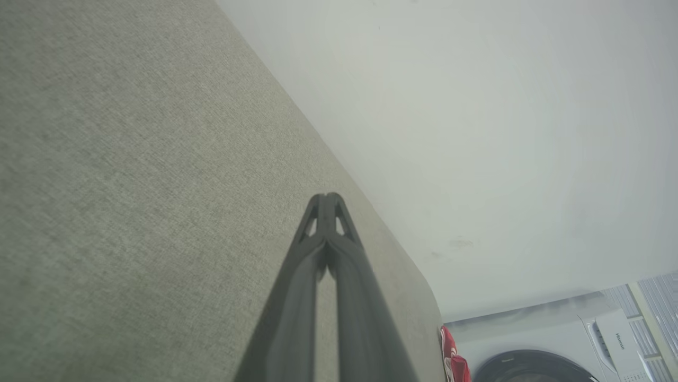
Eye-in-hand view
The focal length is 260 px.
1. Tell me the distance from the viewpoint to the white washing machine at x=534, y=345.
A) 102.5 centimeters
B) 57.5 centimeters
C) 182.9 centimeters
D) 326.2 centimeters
A
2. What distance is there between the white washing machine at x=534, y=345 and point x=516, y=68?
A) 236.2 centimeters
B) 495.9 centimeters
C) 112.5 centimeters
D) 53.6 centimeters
C
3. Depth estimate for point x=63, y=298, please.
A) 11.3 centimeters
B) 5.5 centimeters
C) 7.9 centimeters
A
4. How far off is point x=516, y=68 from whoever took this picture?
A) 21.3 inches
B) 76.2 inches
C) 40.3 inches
A
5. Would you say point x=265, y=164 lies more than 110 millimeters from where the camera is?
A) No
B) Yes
B
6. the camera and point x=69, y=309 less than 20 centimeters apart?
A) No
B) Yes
B
